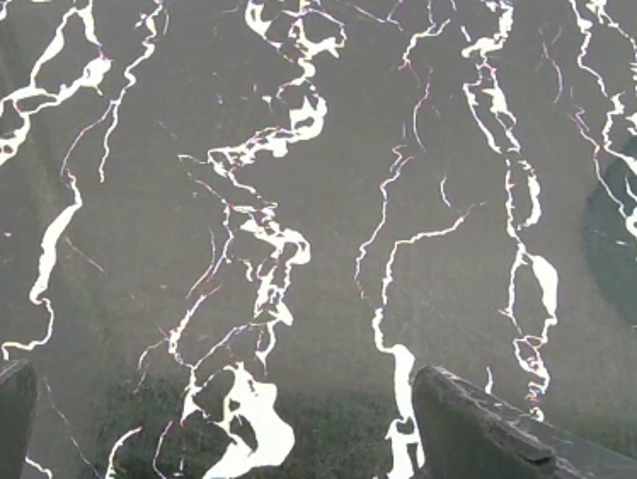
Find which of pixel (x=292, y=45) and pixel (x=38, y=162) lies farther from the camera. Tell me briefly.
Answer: Farther: pixel (x=292, y=45)
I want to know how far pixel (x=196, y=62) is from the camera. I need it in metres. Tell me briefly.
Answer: It's about 0.331 meters away.
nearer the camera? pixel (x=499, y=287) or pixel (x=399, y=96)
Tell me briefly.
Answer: Pixel (x=499, y=287) is closest.
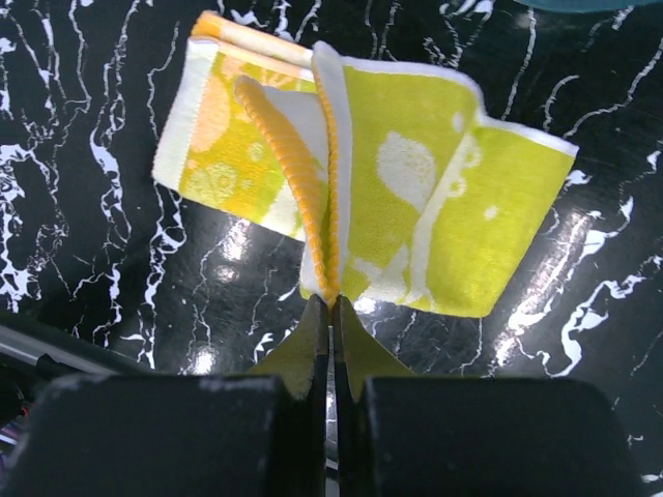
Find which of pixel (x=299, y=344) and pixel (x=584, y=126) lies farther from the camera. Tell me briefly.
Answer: Farther: pixel (x=584, y=126)
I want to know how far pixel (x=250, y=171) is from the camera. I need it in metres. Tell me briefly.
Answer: It's about 0.286 meters away.
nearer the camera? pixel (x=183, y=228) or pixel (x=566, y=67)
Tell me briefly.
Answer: Pixel (x=566, y=67) is closest.
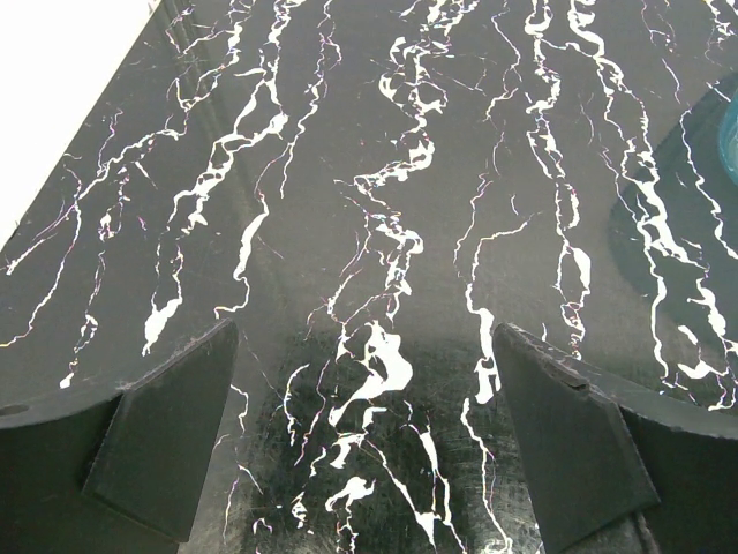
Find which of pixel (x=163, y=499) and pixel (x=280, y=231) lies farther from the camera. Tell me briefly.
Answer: Farther: pixel (x=280, y=231)
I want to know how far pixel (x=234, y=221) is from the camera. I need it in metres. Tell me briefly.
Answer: It's about 0.280 meters away.
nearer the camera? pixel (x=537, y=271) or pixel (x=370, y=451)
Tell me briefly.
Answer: Pixel (x=370, y=451) is closest.
